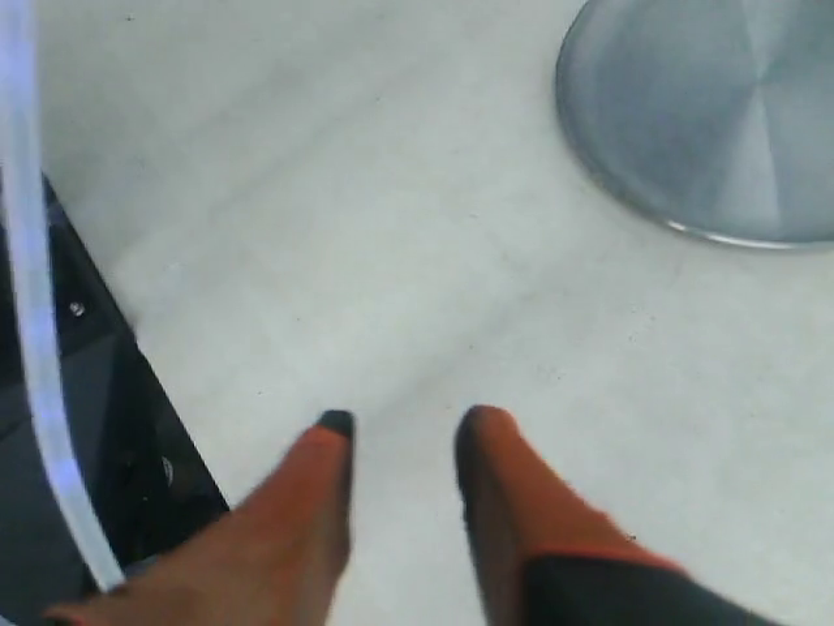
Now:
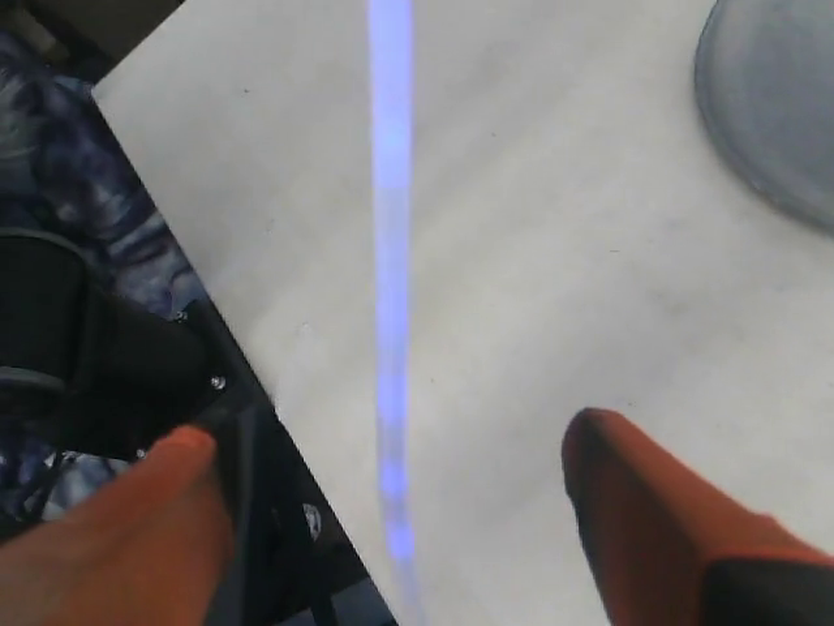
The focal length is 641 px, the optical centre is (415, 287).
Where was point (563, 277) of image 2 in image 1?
[427, 236]
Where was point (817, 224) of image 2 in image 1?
[637, 209]
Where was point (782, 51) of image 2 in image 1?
[628, 59]
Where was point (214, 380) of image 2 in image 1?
[73, 305]
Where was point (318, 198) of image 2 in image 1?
[197, 139]
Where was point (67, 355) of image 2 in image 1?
out of view
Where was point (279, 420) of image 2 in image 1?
[140, 351]
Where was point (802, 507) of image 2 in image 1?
[598, 438]
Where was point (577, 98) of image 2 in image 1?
[455, 76]
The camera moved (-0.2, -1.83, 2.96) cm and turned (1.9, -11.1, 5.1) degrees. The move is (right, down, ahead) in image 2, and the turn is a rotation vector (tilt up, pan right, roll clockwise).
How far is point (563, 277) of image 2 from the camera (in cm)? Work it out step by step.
In image 1: (427, 236)
Lens distortion: small
Without the rotation = (427, 236) rotated by (-1.9, 11.1, -5.1) degrees = (549, 250)
Shift in y = 250 - 277 = -27 px
Pixels from centre = 250 - 287 = -37 px
Depth = (focal length · move down - pixels from centre · move ahead) / shift = (641 · (-1.83) - (-37) · 2.96) / (-27) = (-1173.03 - (-109.52)) / (-27) = -1063.51 / (-27) = 39.4 cm
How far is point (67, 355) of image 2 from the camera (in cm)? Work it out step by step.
In image 1: out of view, so can't triangulate
Depth by eye ≈ 35.1 cm
